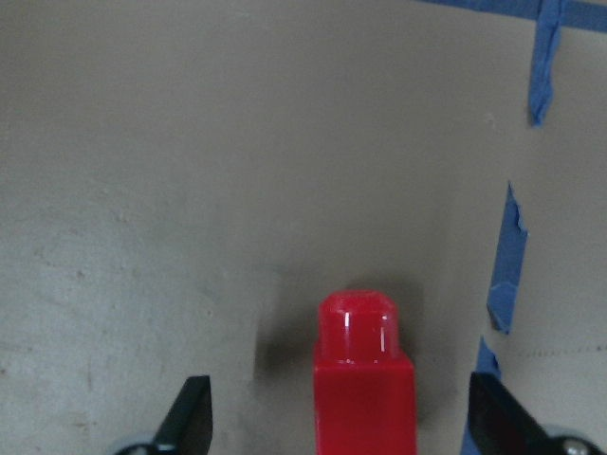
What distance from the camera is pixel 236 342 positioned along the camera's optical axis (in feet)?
0.545

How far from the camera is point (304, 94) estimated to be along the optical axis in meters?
0.163

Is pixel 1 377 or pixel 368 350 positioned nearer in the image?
pixel 368 350

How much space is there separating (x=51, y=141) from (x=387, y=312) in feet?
0.450

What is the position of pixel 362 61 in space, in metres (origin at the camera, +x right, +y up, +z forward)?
(0.021, 0.061, 0.162)

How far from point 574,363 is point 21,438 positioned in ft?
0.697

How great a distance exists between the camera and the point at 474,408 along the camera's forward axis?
5.60 inches

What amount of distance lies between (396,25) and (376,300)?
0.100 meters

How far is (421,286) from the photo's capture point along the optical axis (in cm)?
16.4

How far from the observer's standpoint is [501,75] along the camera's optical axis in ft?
0.528

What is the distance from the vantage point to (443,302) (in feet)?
0.538

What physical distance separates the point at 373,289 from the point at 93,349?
4.26 inches

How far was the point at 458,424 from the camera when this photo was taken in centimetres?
16.5

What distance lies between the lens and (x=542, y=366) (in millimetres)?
164

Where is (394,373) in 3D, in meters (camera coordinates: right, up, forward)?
(0.027, -0.045, 0.134)

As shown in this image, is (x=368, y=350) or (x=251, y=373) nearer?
(x=368, y=350)
